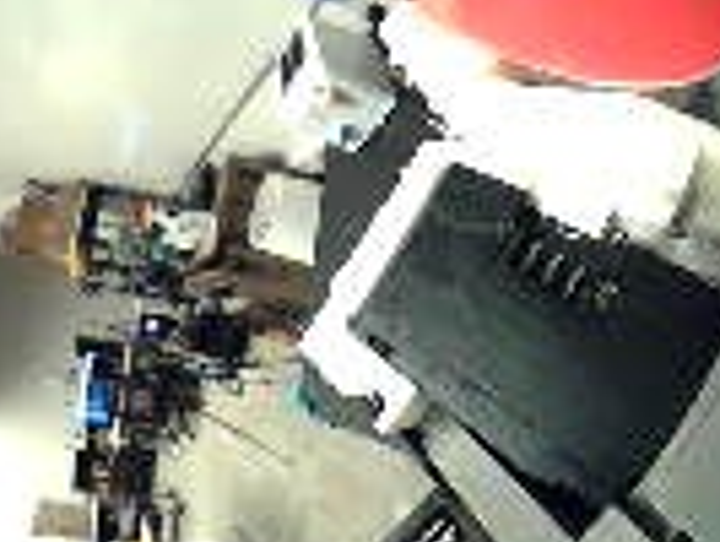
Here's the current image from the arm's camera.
Question: Depth comparison between the surface at (381, 116) and the surface at (116, 474): which is farther? Answer in JSON.
Answer: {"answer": "surface at (116, 474)"}

Question: Depth comparison between the surface at (89, 203) and the surface at (365, 89): which is farther? Answer in JSON.
Answer: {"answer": "surface at (89, 203)"}

Question: Depth comparison between the surface at (311, 430) and the surface at (165, 365): which is farther? Answer in JSON.
Answer: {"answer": "surface at (165, 365)"}

Question: How far away does the surface at (338, 186) sit from the point where this was shot (m)? No need to be exact. Answer in JSON.
Answer: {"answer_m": 0.9}

Question: I need the actual distance from the surface at (89, 203) to the surface at (365, 89), not the on-screen one. Use m. No need to be exact. Answer in JSON.
Answer: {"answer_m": 2.1}

